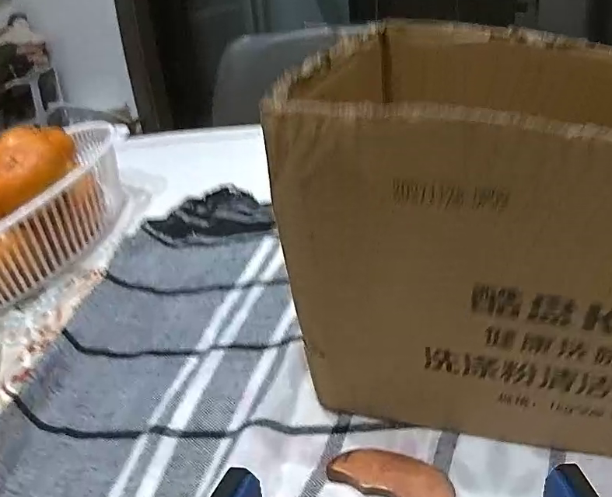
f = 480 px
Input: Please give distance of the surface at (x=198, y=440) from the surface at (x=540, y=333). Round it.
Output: 0.17 m
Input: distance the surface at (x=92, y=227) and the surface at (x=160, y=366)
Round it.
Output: 0.19 m
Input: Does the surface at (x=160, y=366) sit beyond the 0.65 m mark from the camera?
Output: no
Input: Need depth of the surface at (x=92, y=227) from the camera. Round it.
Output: 0.40 m
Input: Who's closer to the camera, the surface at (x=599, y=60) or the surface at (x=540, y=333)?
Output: the surface at (x=540, y=333)
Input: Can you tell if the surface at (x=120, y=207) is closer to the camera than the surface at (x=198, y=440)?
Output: no
